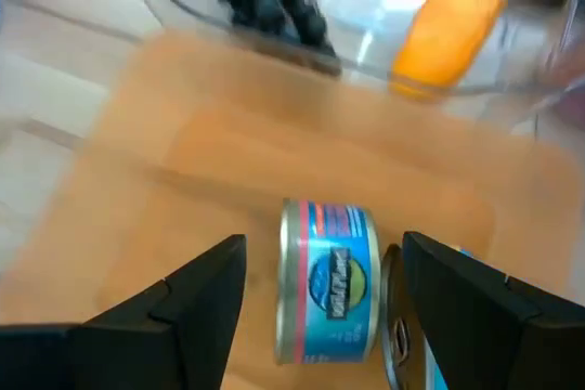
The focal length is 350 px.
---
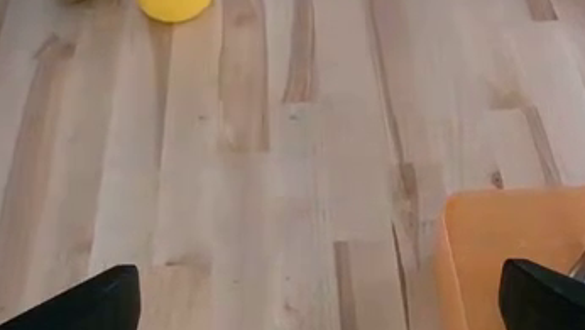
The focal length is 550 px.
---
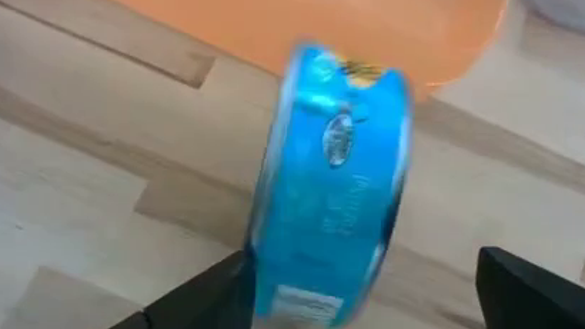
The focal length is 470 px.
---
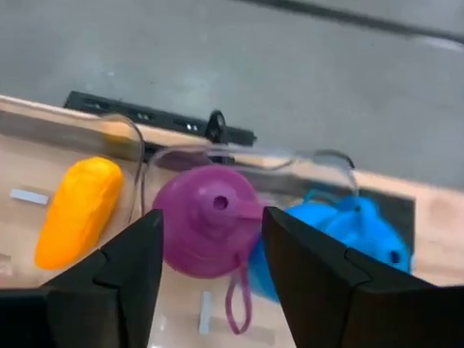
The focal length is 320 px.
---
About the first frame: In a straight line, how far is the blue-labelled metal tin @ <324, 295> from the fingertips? approx. 5 cm
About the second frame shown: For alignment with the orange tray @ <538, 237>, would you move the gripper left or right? right
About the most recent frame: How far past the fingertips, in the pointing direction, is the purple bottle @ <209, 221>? approx. 3 cm
